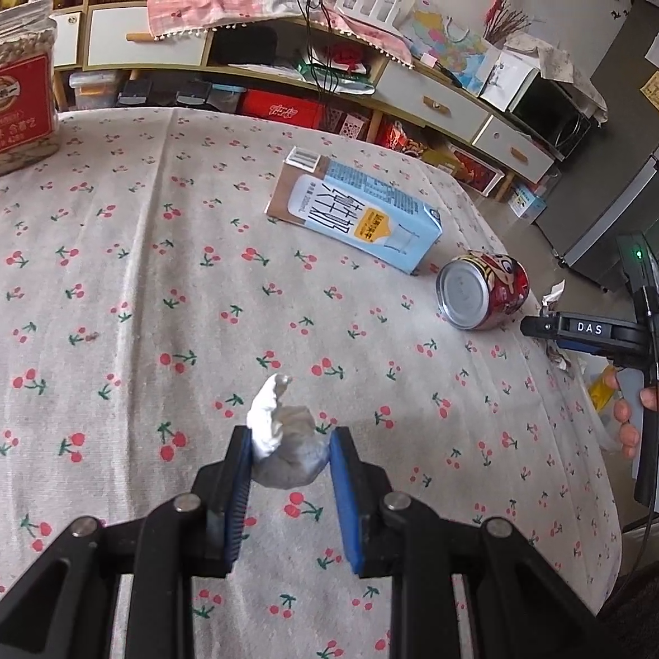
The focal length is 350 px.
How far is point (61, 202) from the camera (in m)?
0.186
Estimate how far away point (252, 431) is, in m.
0.118
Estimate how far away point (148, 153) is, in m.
0.234
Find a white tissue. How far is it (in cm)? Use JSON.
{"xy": [290, 453], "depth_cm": 11.6}
